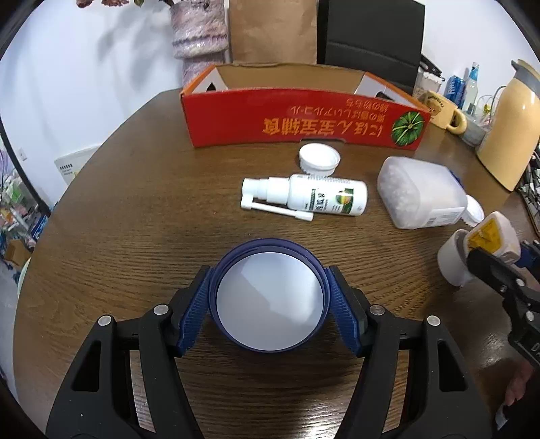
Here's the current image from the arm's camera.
<question>What's the depth of the surface at (130, 195) in this frame? Use millimeters. No need to be exact.</question>
<answer>182</answer>
<question>So how much further back is the surface at (370, 122) than the surface at (394, 219), then? Use millimeters. No need to be exact.</question>
<answer>58</answer>
<question>What's the distance from my viewpoint to the surface at (366, 179)? Use millimeters. No need to be exact.</question>
<answer>197</answer>
<question>From this vantage point, how far off is the surface at (372, 166)? Use millimeters. No need to be exact.</question>
<answer>213</answer>
